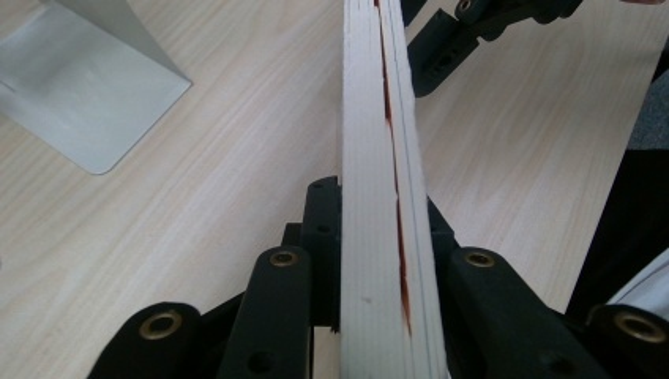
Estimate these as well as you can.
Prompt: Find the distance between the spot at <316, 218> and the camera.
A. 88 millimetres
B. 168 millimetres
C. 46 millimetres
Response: A

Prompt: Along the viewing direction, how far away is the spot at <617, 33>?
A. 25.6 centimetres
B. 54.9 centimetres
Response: A

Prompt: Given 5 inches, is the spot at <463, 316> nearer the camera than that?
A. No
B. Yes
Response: B

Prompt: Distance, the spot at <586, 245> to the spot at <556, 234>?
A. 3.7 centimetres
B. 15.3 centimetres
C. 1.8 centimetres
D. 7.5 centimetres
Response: C

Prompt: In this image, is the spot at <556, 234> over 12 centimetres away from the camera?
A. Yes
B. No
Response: A

